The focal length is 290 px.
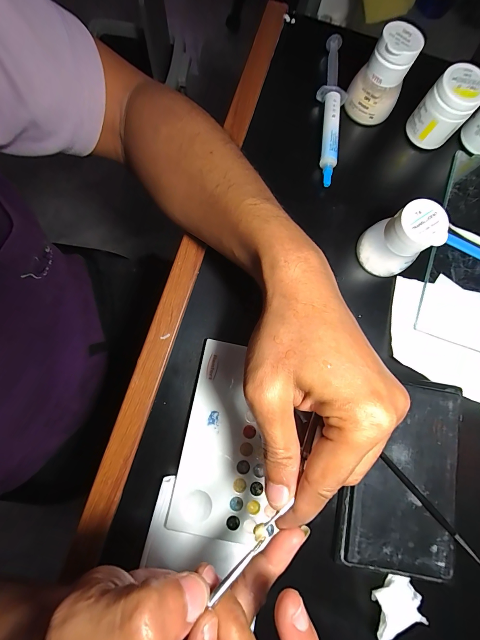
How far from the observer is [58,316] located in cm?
34.5

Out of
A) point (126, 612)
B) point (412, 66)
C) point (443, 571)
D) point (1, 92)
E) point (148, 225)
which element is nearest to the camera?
point (126, 612)

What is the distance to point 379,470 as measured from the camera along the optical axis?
0.235 metres

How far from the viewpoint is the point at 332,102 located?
0.936 ft

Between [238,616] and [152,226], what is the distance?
1.146 metres

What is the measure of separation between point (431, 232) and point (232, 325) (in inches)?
7.13

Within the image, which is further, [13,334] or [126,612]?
[13,334]

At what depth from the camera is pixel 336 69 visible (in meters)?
0.314

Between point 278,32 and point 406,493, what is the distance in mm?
470

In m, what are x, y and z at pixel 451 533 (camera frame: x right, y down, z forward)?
(0.167, 0.169, 0.227)

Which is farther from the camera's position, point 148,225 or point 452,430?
point 148,225

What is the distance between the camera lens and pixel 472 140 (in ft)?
0.941

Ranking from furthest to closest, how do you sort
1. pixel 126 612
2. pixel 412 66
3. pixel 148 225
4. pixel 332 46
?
pixel 148 225
pixel 332 46
pixel 412 66
pixel 126 612

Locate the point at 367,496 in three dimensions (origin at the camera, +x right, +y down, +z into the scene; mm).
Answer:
(102, 141, 231)

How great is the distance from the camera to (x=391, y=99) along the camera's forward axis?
275 millimetres

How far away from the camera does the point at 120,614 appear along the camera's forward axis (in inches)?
4.10

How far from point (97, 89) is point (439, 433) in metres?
0.390

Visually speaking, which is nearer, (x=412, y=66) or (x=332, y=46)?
(x=412, y=66)

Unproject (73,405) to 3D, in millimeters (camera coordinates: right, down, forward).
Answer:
(-252, 131, 438)

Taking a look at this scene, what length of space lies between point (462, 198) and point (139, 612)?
385 mm

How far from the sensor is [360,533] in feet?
0.743

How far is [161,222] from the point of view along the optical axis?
1090 mm

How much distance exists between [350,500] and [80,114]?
0.373 meters
